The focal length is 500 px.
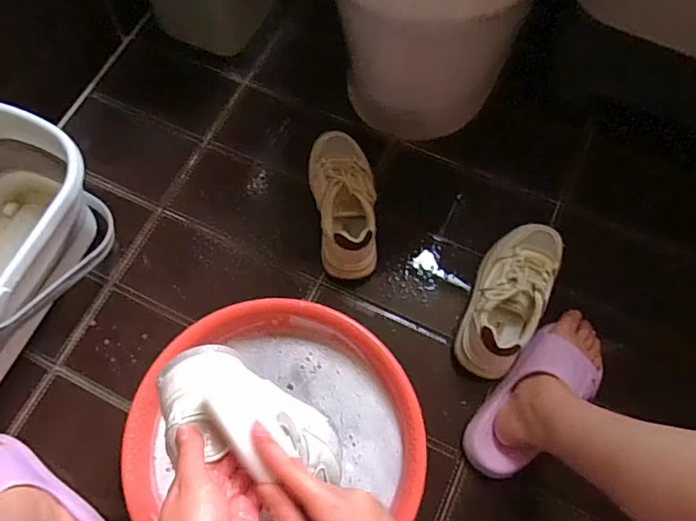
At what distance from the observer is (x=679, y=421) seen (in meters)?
0.806

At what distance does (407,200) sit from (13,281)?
2.133ft

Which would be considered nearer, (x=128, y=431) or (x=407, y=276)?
(x=128, y=431)

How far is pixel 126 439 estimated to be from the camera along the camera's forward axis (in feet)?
1.925

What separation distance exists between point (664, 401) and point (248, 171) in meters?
0.775

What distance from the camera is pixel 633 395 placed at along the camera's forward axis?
2.827 feet

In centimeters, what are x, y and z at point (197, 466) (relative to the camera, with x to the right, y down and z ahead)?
(-10.6, 14.5, 34.0)

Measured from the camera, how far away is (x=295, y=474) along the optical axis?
0.353 meters

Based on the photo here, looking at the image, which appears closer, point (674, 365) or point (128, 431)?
point (128, 431)

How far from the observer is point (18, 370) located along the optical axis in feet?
2.383

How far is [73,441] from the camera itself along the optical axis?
768mm

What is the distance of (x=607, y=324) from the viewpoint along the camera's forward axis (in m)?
0.886

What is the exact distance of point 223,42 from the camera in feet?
3.135

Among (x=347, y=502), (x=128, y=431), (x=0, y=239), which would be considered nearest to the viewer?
(x=347, y=502)

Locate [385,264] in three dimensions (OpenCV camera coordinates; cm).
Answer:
(6.0, 0.8, 83.5)

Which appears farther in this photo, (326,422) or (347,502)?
(326,422)

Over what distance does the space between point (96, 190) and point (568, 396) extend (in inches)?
30.13

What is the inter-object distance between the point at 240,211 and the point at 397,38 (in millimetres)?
368

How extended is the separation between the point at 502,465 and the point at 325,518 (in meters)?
0.417

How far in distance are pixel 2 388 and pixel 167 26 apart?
0.688 metres

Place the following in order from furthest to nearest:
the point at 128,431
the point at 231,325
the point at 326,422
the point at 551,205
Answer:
the point at 551,205
the point at 231,325
the point at 128,431
the point at 326,422

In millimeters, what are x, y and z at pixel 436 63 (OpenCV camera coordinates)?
(122, -277, 733)

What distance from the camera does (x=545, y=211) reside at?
36.11 inches
